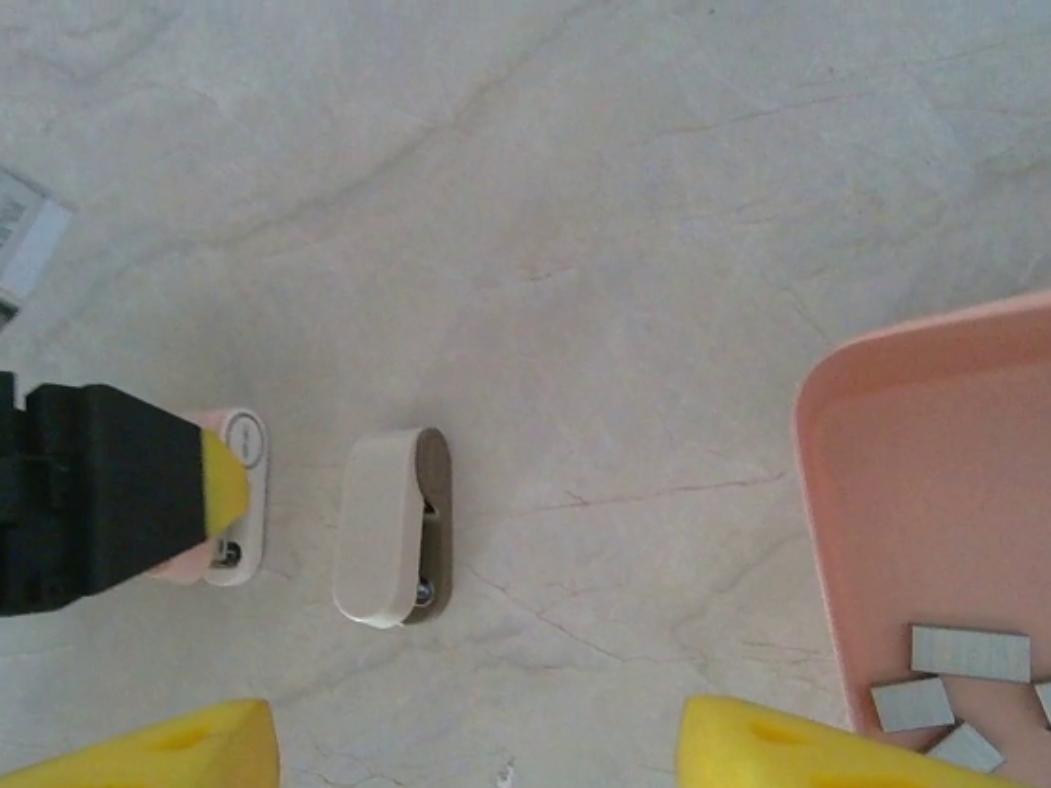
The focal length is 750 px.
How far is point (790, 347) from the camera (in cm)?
22.8
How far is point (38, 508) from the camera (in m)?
0.203
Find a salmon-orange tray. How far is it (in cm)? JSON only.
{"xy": [925, 493], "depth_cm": 20.8}
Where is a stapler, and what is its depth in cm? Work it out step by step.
Pixel: (389, 529)
Opposite edges: (390, 433), (393, 628)
Apparent span = √((393 - 390)² + (628 - 433)²) = 195 px
True span ≈ 6.4 cm
Depth = focal length · true span / apparent span = 750 · 6.4 / 195 = 24.6 cm
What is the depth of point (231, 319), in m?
0.305
